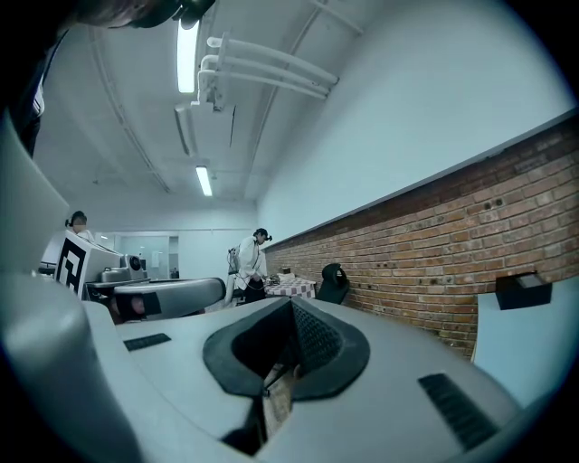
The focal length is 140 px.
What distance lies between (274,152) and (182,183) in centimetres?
272.8

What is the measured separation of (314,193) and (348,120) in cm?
80.7

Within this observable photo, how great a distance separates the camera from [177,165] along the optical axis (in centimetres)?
239.3

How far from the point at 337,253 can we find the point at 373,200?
690 millimetres

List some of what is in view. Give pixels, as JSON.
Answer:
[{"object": "thin tan strip", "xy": [277, 396]}]

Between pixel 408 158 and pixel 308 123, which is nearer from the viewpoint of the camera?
pixel 408 158

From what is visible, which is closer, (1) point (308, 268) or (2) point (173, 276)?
(1) point (308, 268)

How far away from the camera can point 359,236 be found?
3.677 feet

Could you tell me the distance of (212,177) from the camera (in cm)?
263.5

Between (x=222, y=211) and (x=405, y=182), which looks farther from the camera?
(x=222, y=211)

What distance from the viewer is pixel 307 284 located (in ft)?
5.388

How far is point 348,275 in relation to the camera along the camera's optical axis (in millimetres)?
1225

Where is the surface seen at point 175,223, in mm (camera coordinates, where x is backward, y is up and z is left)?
(-3338, 187, 3453)

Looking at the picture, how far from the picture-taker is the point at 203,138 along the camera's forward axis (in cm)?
151.2

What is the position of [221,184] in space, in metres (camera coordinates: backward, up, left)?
(-3.432, 1.255, 1.962)

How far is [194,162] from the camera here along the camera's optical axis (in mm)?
2432

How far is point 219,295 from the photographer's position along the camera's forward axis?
0.377 feet

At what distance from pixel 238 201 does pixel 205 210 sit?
3.510 ft
